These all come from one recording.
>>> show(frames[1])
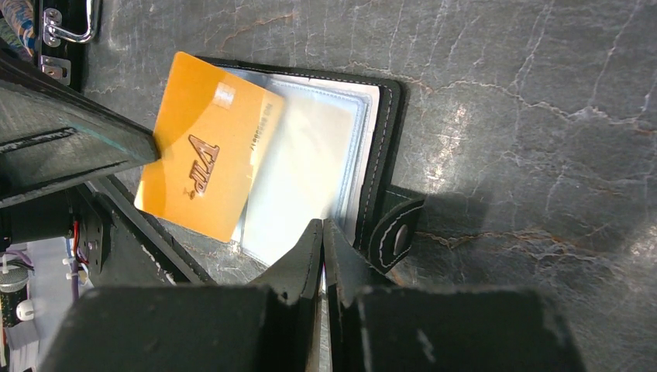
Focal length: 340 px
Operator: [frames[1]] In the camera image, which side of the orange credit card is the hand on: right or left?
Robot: right
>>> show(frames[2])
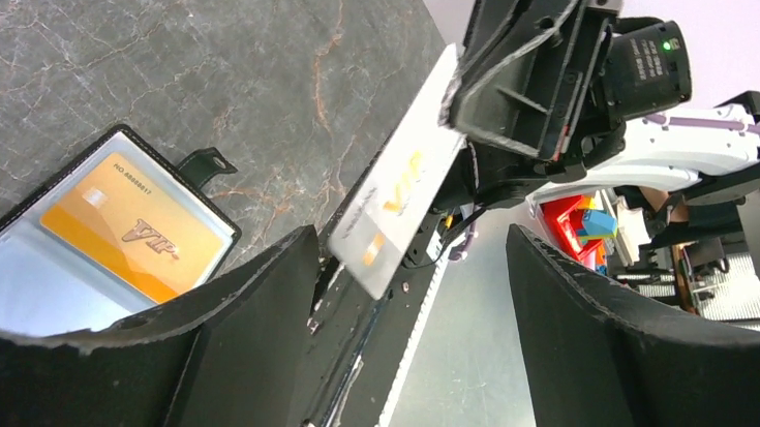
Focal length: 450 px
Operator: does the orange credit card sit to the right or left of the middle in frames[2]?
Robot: left
